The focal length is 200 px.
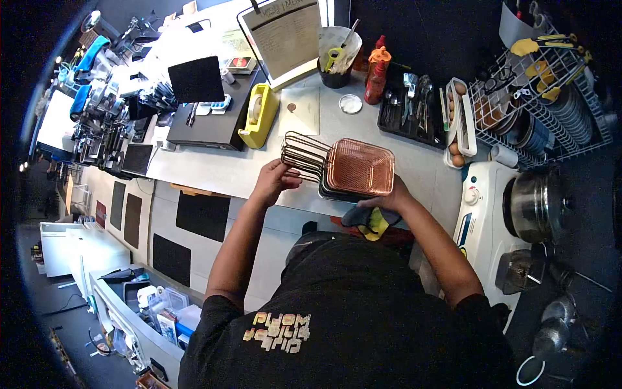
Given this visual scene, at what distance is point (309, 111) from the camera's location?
24.39 inches

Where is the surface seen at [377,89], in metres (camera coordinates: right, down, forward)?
(0.170, -0.366, 0.547)

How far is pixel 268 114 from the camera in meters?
0.605

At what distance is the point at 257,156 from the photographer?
2.041 ft

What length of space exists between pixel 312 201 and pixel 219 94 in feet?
1.468

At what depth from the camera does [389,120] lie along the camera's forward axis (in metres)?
0.621

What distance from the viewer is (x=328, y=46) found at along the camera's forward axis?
51.0 centimetres

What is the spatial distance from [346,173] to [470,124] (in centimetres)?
51.3

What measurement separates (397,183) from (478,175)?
1.095ft

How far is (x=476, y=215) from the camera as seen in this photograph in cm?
49.5

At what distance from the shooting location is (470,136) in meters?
0.517

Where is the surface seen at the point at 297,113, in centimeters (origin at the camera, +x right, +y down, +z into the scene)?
(-9.1, -30.2, 61.8)

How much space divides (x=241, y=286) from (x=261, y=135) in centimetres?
46.8

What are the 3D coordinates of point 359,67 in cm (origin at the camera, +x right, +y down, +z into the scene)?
(13.2, -52.1, 62.6)

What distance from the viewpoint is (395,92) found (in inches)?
23.86

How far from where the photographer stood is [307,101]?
0.619m

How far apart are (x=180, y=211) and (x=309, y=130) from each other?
1703 mm
